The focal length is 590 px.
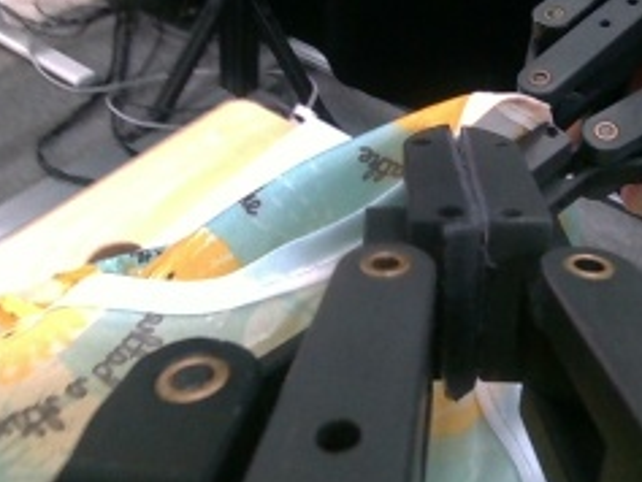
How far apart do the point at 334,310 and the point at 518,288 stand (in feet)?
0.091

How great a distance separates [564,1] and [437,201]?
101 millimetres

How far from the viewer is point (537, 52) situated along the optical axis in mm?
157

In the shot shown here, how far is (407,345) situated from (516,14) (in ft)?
4.176

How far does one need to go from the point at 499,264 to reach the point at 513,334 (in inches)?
0.44

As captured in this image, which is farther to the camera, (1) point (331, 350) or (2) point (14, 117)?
(2) point (14, 117)

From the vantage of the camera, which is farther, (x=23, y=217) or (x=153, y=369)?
(x=23, y=217)

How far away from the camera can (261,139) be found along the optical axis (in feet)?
2.068

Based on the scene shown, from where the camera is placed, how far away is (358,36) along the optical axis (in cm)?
143.7

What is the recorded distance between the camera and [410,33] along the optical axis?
4.418 feet

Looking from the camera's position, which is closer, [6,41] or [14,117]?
[14,117]

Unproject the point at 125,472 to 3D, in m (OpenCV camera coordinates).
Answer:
(-0.015, 0.019, 0.051)

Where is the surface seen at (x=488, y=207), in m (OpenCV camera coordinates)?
(0.025, -0.005, 0.084)

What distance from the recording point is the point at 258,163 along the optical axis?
60.1cm

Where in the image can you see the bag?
(112, 315)

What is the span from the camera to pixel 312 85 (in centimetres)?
161.9

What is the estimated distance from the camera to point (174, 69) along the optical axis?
1547mm

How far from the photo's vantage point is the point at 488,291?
83 millimetres
